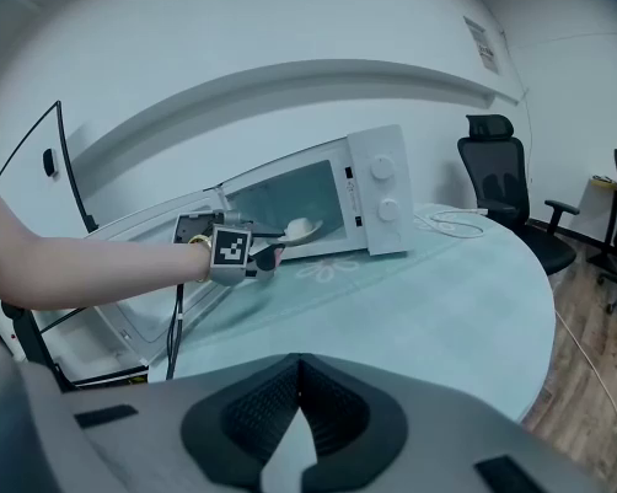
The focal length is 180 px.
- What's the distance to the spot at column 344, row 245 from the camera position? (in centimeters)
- 43.2 centimeters.
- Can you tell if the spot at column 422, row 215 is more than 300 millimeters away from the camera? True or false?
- True.
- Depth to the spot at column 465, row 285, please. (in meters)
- 0.250 meters.
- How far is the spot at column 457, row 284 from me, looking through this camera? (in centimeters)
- 25.9 centimeters.
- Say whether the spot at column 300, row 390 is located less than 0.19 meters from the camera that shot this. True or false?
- True.
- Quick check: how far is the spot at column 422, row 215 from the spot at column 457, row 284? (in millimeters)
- 367 millimeters.
